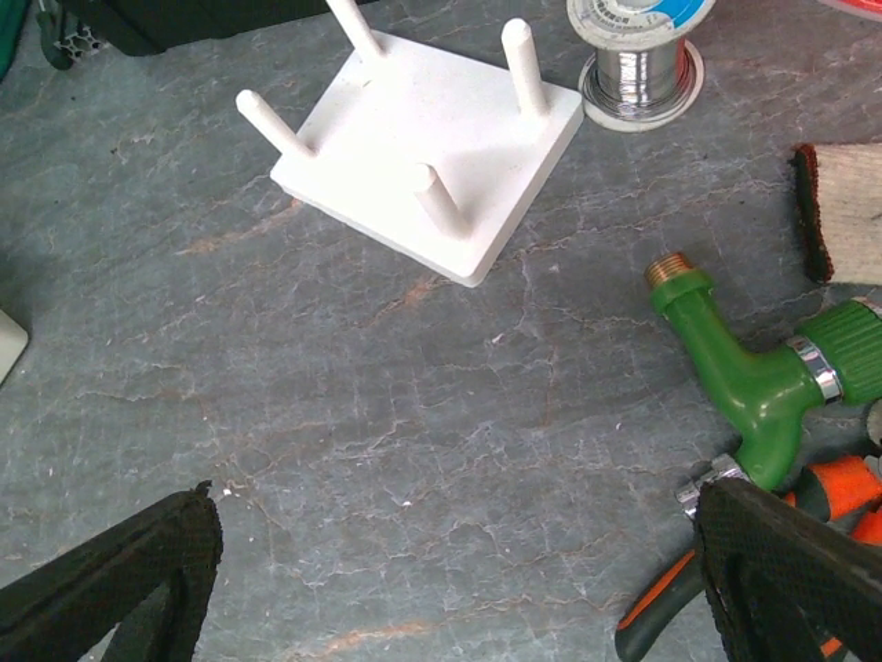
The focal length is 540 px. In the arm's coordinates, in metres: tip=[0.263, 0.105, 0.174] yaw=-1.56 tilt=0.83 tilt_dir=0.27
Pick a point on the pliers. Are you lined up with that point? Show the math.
Pliers: pixel (831, 490)
Going straight down, the gripper lands at: (548, 509)
Gap right in the image: about 0.109 m
Gap up in the image: about 0.006 m
Image right, in the arm's axes = (cos(yaw), sin(yaw)) = (cos(-1.56), sin(-1.56)) = (0.011, -1.000)
Image up, in the arm's axes = (-sin(yaw), cos(yaw)) = (1.000, 0.011)
Move = gap right * image right + gap up * image up = 0.109 * (0.011, -1.000) + 0.006 * (1.000, 0.011) = (0.007, -0.109) m
New position = tip + move = (0.263, 0.105) + (0.007, -0.109) = (0.270, -0.004) m
Distance to move = sqrt(0.007^2 + (-0.109)^2) = 0.109 m
Lined up (within 0.02 m)? 0.109 >= 0.02, so no
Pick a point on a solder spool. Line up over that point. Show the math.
Solder spool: pixel (641, 79)
Going straight down, the gripper lands at: (548, 509)
Gap right in the image: about 0.063 m
Gap up in the image: about 0.198 m
Image right, in the arm's axes = (cos(yaw), sin(yaw)) = (cos(-1.56), sin(-1.56)) = (0.011, -1.000)
Image up, in the arm's axes = (-sin(yaw), cos(yaw)) = (1.000, 0.011)
Move = gap right * image right + gap up * image up = 0.063 * (0.011, -1.000) + 0.198 * (1.000, 0.011) = (0.199, -0.061) m
New position = tip + move = (0.263, 0.105) + (0.199, -0.061) = (0.462, 0.044) m
Distance to move = sqrt(0.199^2 + (-0.061)^2) = 0.208 m
Lined up to begin with (within 0.02 m)? 0.208 >= 0.02, so no
